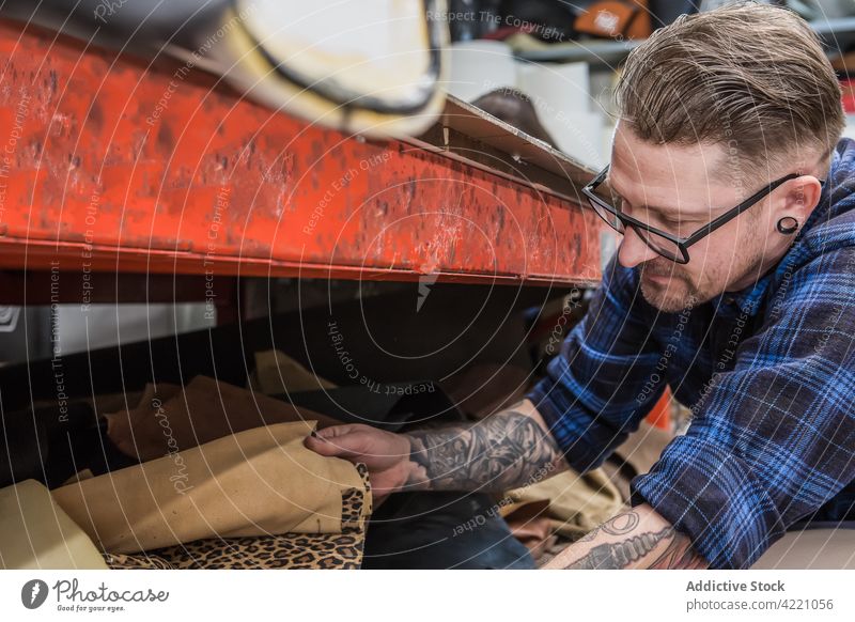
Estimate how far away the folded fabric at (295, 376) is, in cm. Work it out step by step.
Opposite edges: (253, 388), (329, 381)
True size: about 8.7 cm
Size in the image = sqrt((329 - 253)^2 + (388 - 381)^2) = 76 px
Focal length: about 690 px
Depth = focal length * true size / size in the image = 690 * 8.7 / 76 = 79.0 cm
